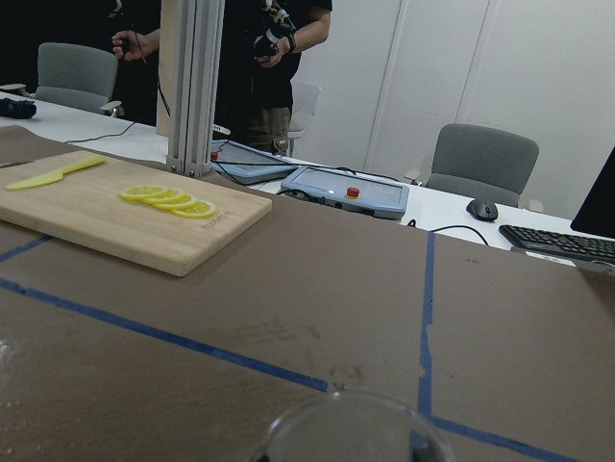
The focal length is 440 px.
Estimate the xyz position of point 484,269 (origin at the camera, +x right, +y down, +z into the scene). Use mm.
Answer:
(229, 53, 579)

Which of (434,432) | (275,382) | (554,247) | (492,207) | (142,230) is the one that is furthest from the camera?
(492,207)

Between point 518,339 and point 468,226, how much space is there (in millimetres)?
645

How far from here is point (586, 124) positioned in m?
2.273

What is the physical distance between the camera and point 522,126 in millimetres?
2351

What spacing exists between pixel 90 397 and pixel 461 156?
2.043m

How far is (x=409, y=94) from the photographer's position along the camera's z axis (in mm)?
2430

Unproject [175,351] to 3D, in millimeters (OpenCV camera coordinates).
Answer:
(-101, 92, 336)

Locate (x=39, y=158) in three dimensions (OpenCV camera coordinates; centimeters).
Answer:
(-41.9, -11.1, 69.1)

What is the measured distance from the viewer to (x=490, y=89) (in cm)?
232.6

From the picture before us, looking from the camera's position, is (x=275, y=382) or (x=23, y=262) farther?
(x=23, y=262)

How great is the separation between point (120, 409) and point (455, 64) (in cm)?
243.4

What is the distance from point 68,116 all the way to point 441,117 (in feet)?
5.973

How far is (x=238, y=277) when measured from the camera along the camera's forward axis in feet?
1.490

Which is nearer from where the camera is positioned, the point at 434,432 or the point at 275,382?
the point at 434,432

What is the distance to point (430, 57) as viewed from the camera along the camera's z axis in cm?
234.2

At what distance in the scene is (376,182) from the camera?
1181 millimetres

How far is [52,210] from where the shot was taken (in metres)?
0.487

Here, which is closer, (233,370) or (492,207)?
(233,370)

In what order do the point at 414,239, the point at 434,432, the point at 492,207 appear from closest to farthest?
the point at 434,432, the point at 414,239, the point at 492,207

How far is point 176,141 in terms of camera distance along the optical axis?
2.292 ft

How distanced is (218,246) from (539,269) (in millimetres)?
437

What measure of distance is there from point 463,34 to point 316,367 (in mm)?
2351
